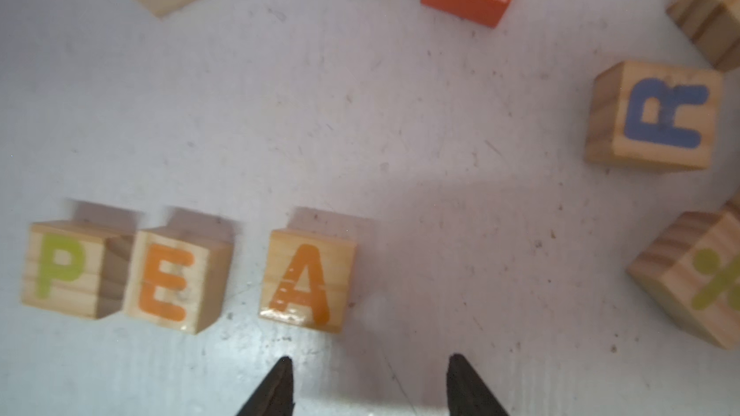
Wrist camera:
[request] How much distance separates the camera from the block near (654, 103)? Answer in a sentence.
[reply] The distance between the lens and the block near (654, 103) is 9.6cm.
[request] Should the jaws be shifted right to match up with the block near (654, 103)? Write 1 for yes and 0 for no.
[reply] 1
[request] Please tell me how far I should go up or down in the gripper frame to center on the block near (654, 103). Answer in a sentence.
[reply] The vertical component of the block near (654, 103)'s offset from the gripper axis, in the wrist image, is 7.2cm up.
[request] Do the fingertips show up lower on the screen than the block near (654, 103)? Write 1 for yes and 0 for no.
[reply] 1.
